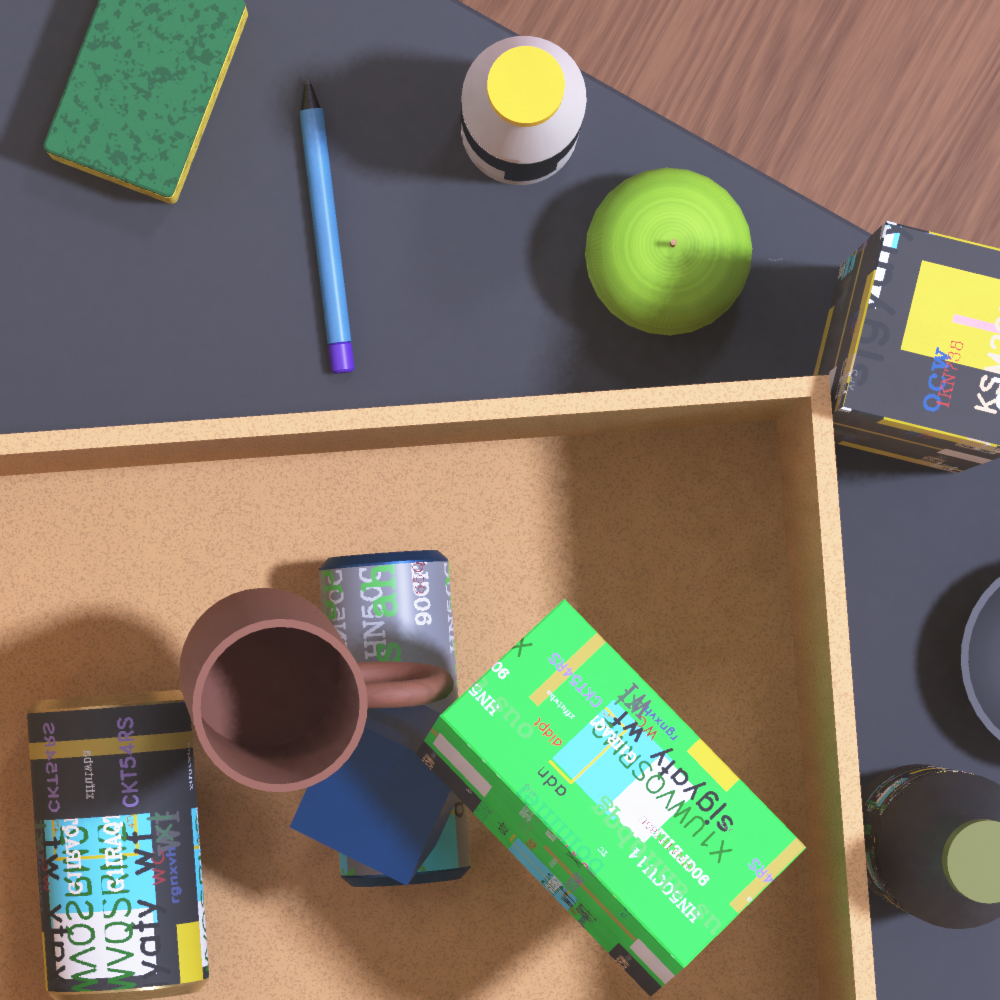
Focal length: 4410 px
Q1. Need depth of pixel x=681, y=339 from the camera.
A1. 1.84 m.

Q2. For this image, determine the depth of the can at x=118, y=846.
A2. 1.76 m.

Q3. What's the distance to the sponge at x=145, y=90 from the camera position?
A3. 1.80 m.

